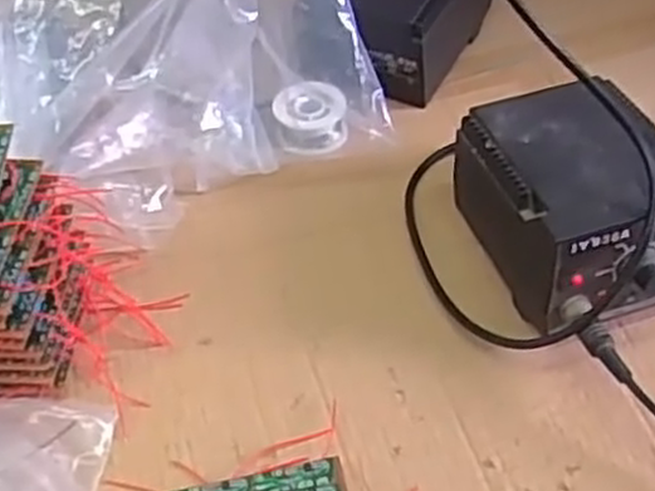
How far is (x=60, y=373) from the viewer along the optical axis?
0.546m

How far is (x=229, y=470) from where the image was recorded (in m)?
0.508

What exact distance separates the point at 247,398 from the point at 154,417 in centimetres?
5.5

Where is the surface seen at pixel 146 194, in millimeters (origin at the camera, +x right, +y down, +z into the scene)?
(-123, -35, 624)

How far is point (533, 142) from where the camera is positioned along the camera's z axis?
0.552 m

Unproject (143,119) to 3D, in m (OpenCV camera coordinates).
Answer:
(-0.127, -0.087, 0.636)

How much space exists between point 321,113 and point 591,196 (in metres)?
0.236

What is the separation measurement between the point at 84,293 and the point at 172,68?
0.166 m

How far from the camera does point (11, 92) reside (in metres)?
0.626

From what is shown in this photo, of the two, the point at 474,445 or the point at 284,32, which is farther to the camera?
the point at 284,32

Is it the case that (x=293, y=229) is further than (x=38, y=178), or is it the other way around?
(x=293, y=229)

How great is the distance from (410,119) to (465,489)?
30.6cm

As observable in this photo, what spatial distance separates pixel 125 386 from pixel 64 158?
0.156m

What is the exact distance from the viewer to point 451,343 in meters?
0.556

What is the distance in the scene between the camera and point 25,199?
514 millimetres

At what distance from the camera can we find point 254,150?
2.041 feet

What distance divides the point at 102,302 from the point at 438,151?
0.258m

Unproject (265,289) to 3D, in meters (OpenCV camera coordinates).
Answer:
(-0.040, 0.029, 0.603)

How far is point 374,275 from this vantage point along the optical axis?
601 millimetres

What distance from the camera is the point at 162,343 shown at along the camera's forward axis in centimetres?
57.0

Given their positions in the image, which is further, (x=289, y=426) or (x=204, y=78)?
(x=204, y=78)
